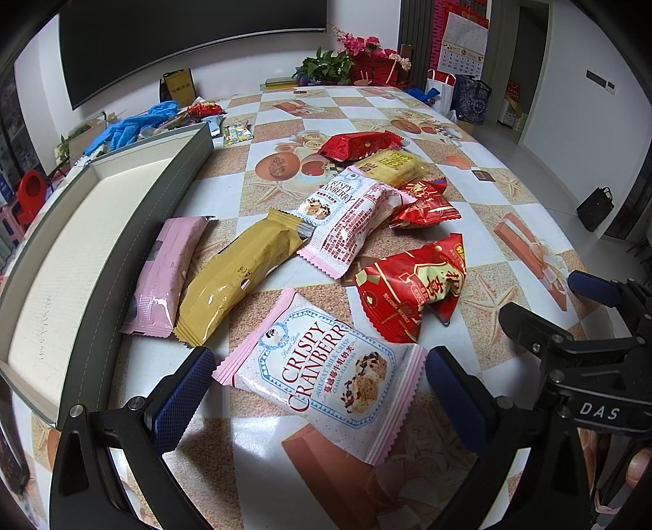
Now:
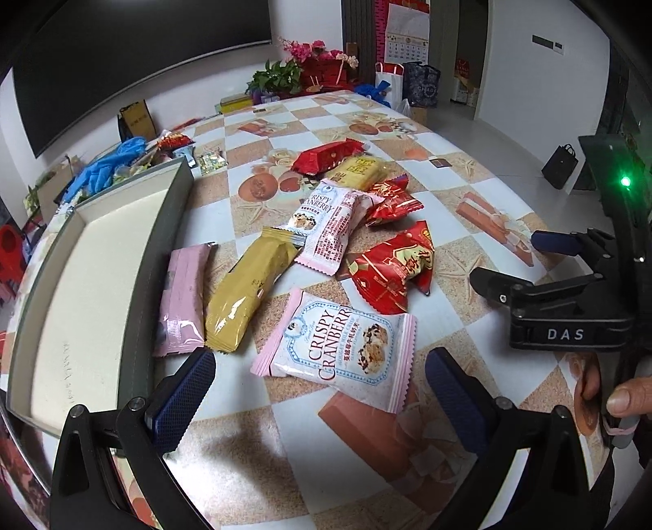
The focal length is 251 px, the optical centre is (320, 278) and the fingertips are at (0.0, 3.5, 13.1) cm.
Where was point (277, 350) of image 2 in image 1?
[246, 360]
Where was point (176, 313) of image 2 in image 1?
[151, 289]
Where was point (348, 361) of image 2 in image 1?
[329, 393]
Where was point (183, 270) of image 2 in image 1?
[171, 242]
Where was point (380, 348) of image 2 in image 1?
[374, 384]
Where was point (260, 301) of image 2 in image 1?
[245, 293]
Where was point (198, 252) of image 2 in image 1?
[192, 225]
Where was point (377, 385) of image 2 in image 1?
[359, 429]
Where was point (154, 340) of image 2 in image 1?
[125, 314]
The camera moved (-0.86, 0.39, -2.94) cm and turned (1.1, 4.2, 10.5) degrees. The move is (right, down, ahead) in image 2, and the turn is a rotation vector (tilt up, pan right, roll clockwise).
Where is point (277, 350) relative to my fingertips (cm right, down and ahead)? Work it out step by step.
In image 1: (246, 360)
Lens distortion: small
Without the rotation = (246, 360) rotated by (-1.1, -4.2, -10.5) degrees = (242, 381)
Shift in x = 242 - 277 = -35 px
Pixels from centre = 242 - 320 = -78 px
Depth = (focal length * move right - pixels from centre * move ahead) / shift = (251 * (-0.86) - (-78) * (-2.94)) / (-35) = (-215.86 - 229.32) / (-35) = -445.18 / (-35) = 12.7 cm
Right of the camera ~ -2.2 cm
Down from the camera ~ 3.8 cm
Offset = (right, down, depth) - fingertips = (-2.2, 3.8, 12.7) - (0.0, 3.5, 13.1) = (-2.2, 0.3, -0.4) cm
Would closing now pinch that exact spot? maybe
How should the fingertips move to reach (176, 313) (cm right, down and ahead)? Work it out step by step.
In image 1: (151, 289)
Lens distortion: too large to triangulate
Depth by eye ~ 14.0 cm
Right of the camera ~ -9.2 cm
Down from the camera ~ 2.2 cm
Offset = (right, down, depth) - fingertips = (-9.2, 2.2, 14.0) - (0.0, 3.5, 13.1) = (-9.2, -1.3, 0.9) cm
Would closing now pinch that exact spot? no
